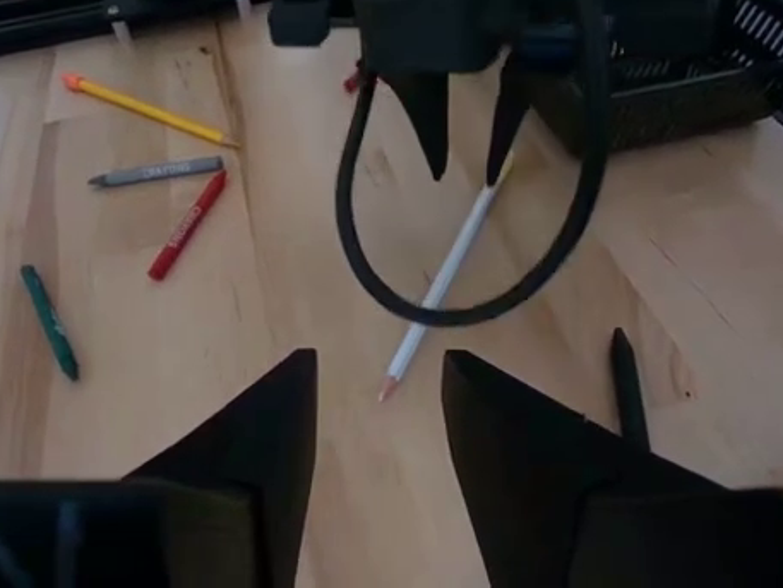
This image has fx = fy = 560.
The red crayon @ (185, 227): nearer than 0.5 m to the end effector's fingertips? Answer yes or no.
Answer:
yes
to get to the grey crayon @ (156, 170), which way does the gripper go and how far on each axis
(in m) Round it. Tell me briefly.
Answer:
Looks like 0.13 m to the left, 0.00 m up and 0.27 m forward.
